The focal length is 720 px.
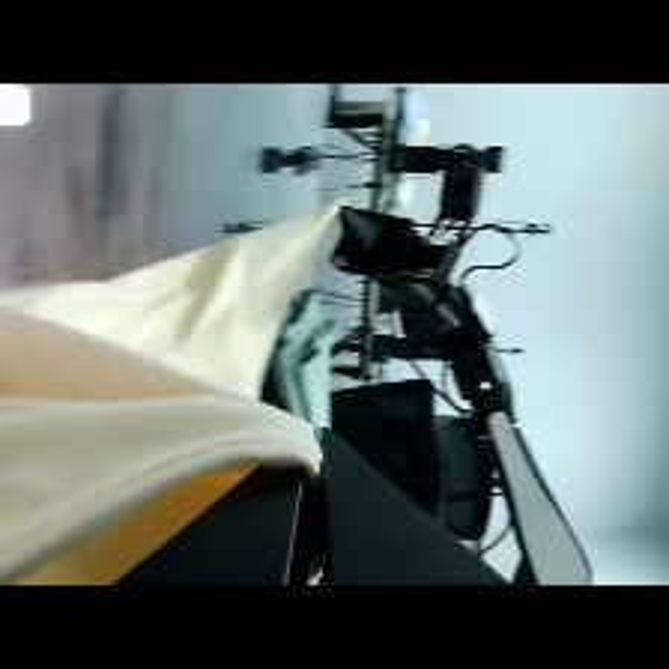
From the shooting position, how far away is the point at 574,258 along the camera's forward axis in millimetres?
4740

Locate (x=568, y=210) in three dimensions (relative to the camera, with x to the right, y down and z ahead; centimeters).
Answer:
(166.2, -87.4, 462.8)

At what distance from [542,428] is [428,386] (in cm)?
366.9

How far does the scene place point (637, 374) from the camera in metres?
5.002

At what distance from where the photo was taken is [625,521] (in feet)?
17.870

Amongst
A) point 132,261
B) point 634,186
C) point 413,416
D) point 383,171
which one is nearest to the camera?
point 132,261

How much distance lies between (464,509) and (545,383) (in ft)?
11.532

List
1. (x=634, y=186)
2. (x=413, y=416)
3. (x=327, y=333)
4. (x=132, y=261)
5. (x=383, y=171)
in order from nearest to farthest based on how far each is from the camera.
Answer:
(x=132, y=261) < (x=327, y=333) < (x=413, y=416) < (x=383, y=171) < (x=634, y=186)

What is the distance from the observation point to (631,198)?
4553 millimetres

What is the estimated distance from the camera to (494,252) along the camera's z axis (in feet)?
15.650

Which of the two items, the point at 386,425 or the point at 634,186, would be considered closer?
the point at 386,425

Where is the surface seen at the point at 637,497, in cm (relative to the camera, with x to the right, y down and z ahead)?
(244.0, 113.7, 536.2)

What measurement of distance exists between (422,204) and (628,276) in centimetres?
145.8

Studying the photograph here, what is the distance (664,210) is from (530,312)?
40.99 inches

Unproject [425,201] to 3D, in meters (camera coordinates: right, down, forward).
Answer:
(0.735, -0.931, 4.628)

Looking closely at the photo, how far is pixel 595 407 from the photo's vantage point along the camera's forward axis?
202.06 inches

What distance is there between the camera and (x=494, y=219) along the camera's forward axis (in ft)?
15.463

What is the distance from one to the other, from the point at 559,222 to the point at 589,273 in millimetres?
409

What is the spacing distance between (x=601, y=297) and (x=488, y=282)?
0.759 metres

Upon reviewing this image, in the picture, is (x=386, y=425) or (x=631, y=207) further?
(x=631, y=207)

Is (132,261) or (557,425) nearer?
(132,261)

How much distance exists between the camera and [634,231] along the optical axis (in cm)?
462.6

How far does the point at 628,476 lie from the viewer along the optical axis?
5308 mm
